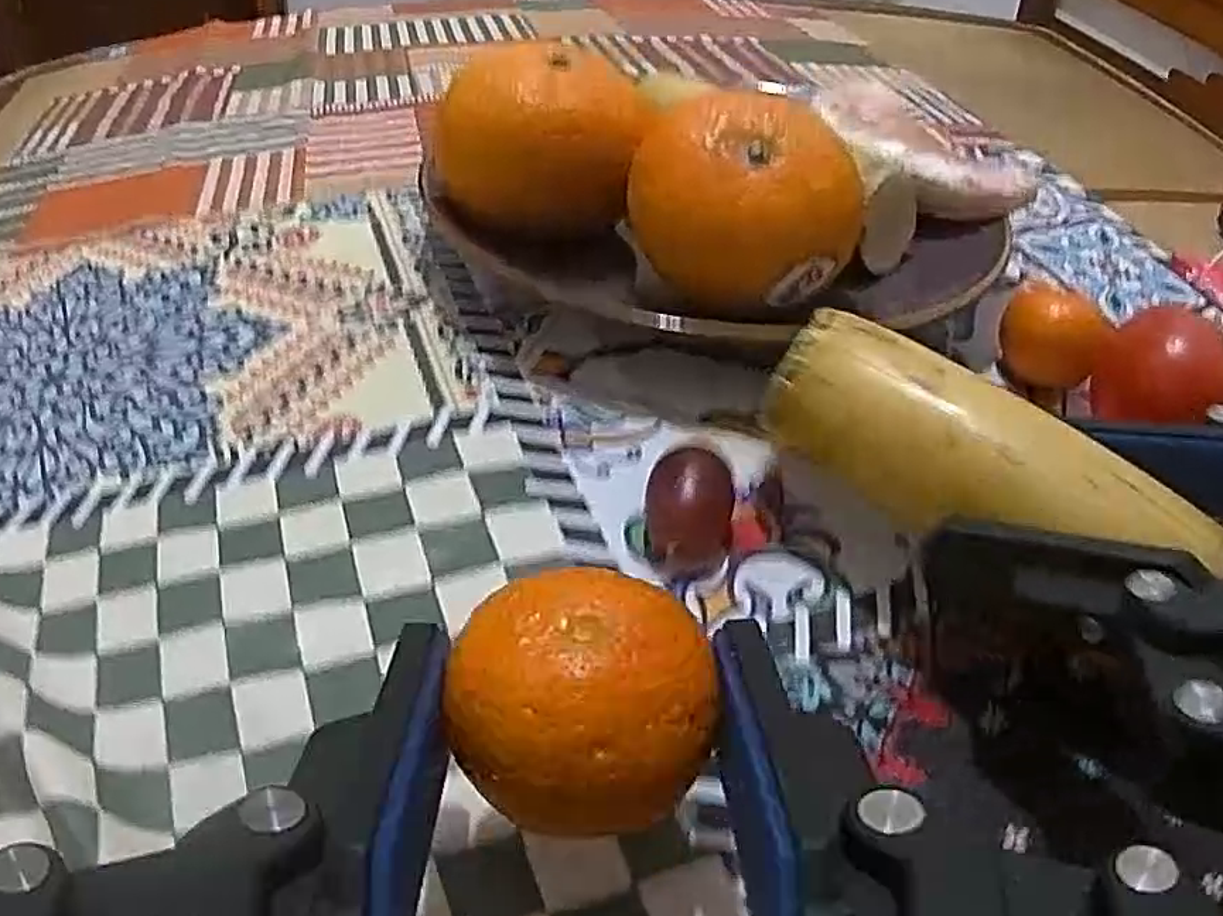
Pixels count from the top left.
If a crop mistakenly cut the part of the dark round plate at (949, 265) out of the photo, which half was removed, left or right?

Right

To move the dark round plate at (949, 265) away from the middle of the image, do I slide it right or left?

Right

